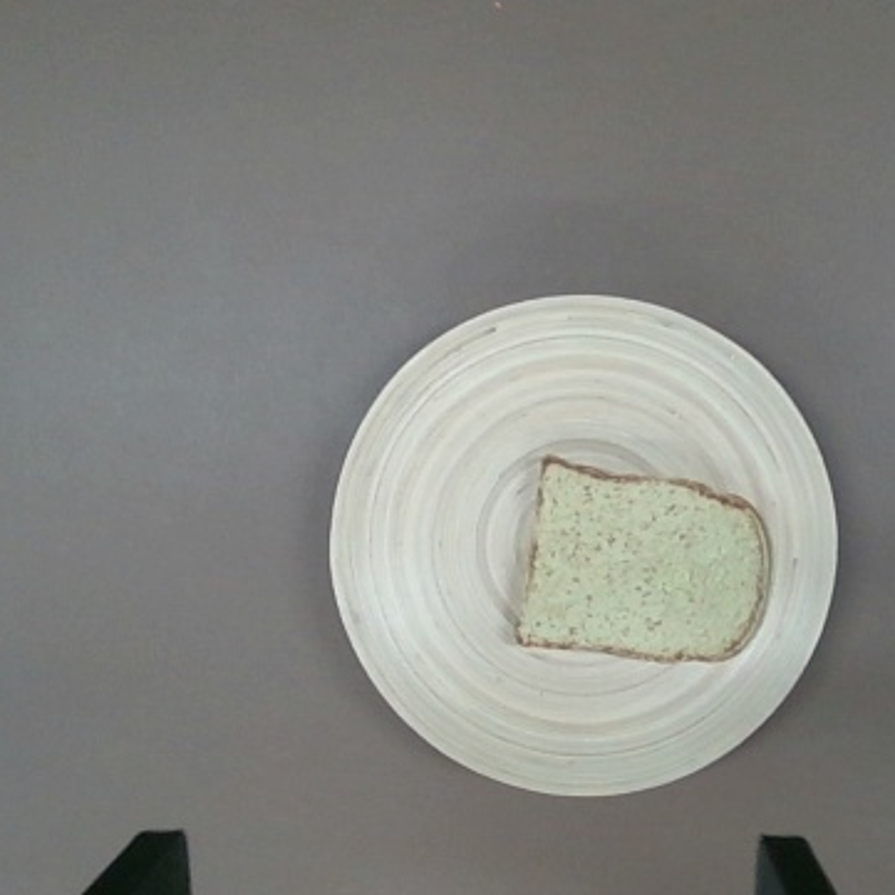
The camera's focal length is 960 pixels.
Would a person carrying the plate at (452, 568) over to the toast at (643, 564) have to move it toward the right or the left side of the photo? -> right
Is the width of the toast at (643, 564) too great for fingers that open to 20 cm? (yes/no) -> no
